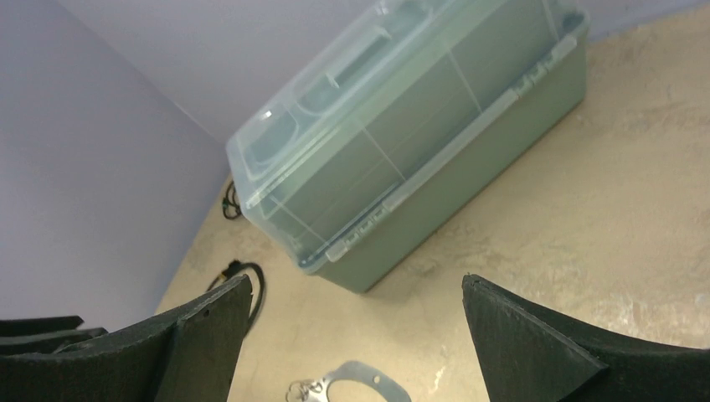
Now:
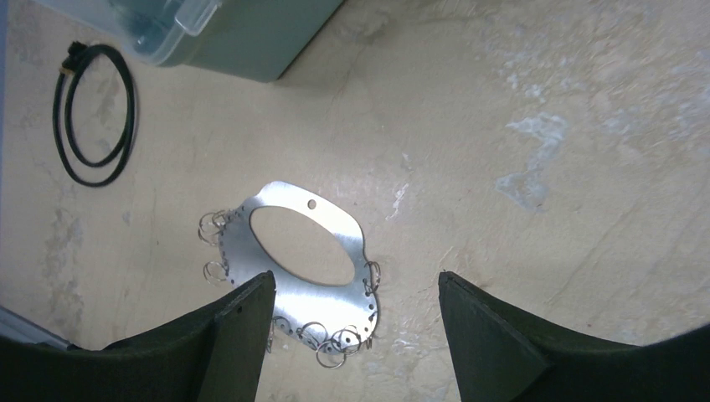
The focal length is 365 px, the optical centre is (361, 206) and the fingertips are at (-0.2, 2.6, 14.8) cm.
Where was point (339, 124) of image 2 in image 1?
[401, 323]
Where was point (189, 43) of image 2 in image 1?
[326, 265]
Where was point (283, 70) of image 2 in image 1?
[369, 287]
